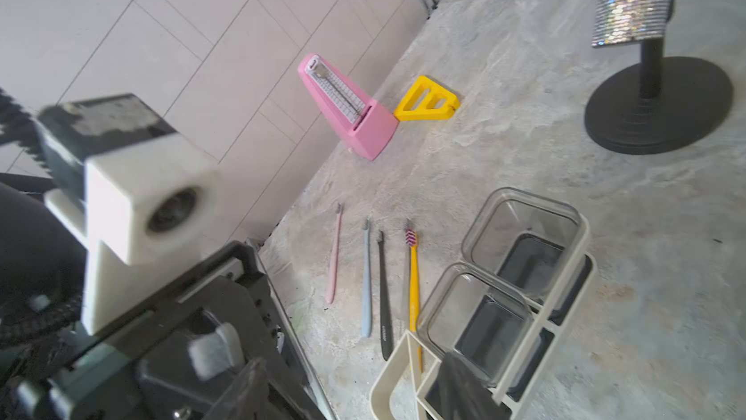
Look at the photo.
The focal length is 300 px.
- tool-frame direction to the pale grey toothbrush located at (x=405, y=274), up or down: Down
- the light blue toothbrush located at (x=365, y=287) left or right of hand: Right
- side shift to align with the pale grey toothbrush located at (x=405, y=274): Right by 7.3 cm
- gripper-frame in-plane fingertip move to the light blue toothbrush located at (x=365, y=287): Right by 1.6 cm, down by 23.6 cm
